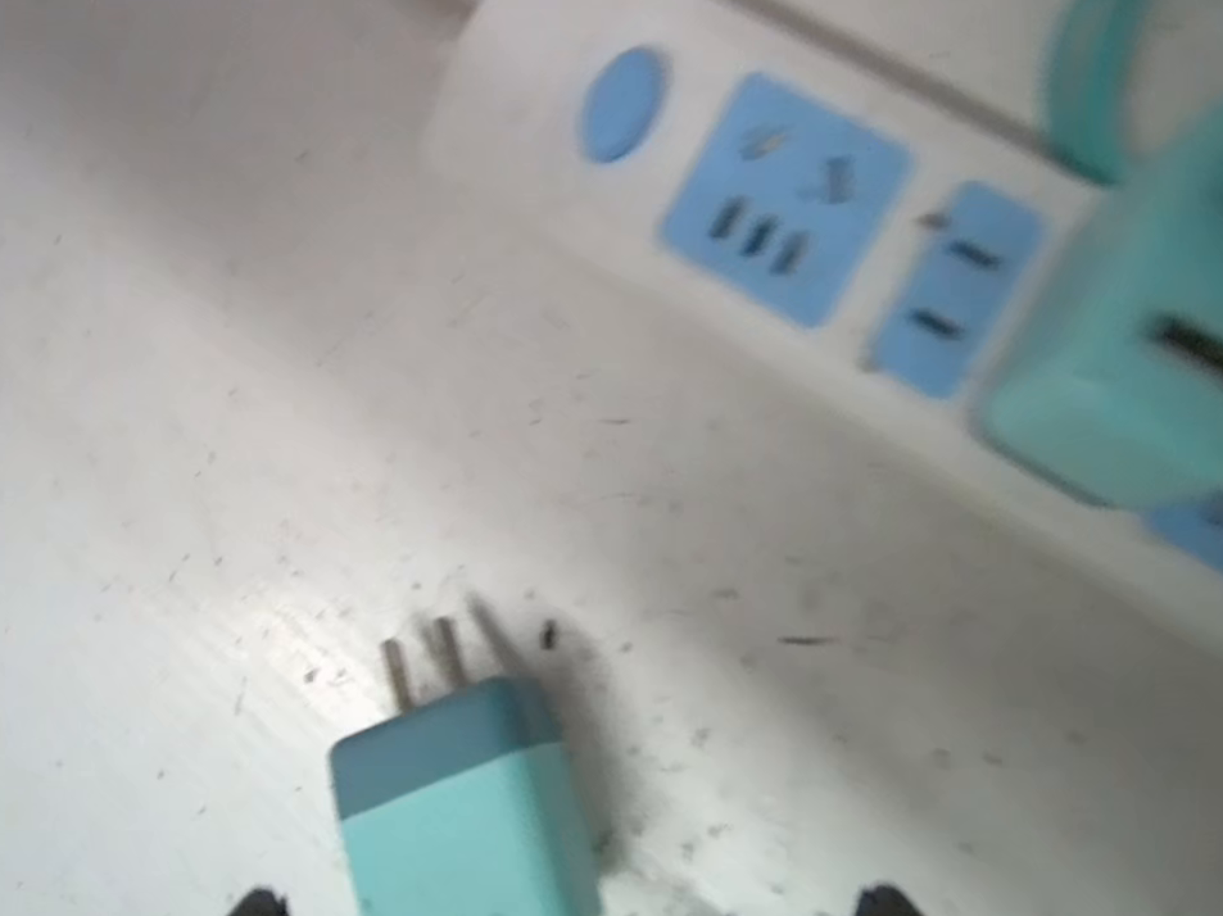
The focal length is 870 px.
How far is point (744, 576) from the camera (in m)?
0.177
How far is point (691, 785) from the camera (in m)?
0.176
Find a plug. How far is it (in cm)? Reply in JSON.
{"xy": [1183, 340], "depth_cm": 9.8}
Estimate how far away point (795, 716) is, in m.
0.173
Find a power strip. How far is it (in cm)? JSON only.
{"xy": [764, 175], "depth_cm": 15.4}
